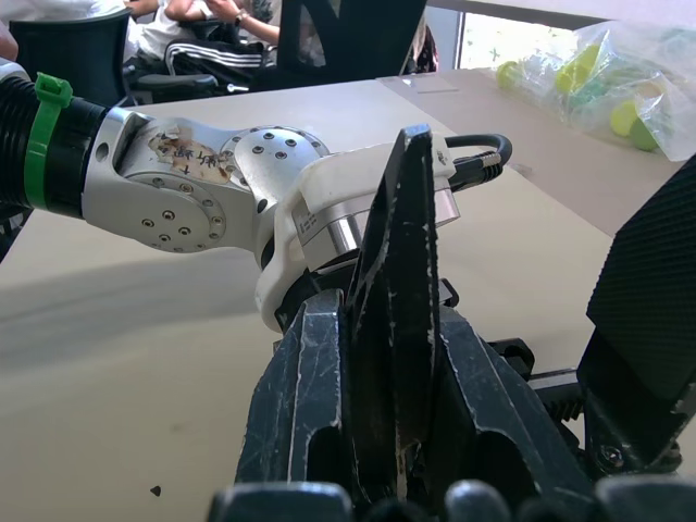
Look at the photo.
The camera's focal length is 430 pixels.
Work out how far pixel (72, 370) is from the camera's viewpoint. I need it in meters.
Its depth is about 0.21m.
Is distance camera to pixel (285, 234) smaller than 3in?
no
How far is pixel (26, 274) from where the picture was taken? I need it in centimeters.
Looks like 28cm.
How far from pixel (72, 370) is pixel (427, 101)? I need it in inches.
Close to 20in.
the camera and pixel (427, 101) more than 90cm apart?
no
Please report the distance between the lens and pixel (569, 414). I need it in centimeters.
Depth: 12cm.
